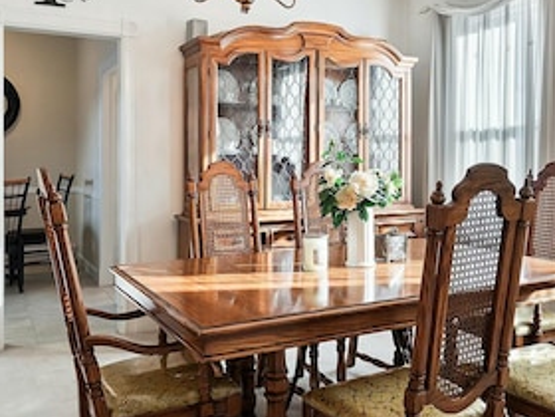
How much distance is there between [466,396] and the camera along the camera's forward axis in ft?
5.72

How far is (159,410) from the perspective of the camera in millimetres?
1987

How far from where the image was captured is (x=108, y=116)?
5.97 meters

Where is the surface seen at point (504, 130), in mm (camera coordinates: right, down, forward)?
(1571, -544, 4317)

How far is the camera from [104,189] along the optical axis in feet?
19.5

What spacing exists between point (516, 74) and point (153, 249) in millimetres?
2755

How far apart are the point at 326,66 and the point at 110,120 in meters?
2.36

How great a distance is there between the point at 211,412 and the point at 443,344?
2.55 ft

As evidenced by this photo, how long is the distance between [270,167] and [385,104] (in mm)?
1069

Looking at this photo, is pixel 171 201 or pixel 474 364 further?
pixel 171 201

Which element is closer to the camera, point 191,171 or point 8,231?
point 191,171

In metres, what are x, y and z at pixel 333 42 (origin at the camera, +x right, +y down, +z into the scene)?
(0.41, -1.18, 4.48)

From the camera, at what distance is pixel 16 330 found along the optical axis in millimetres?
4635

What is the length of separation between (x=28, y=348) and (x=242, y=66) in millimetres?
2293

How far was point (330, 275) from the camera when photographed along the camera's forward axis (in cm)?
244

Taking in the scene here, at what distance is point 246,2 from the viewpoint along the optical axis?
2734 mm

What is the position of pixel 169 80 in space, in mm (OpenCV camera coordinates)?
(-750, -898, 4476)

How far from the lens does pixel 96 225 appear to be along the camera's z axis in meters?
6.47

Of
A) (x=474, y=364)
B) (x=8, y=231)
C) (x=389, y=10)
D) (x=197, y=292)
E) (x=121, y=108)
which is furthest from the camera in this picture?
(x=8, y=231)

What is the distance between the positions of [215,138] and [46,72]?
13.1 feet

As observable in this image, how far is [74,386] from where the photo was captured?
3.45 metres

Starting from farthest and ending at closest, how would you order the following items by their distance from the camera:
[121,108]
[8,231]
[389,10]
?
[8,231] → [389,10] → [121,108]

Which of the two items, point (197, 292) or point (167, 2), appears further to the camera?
point (167, 2)
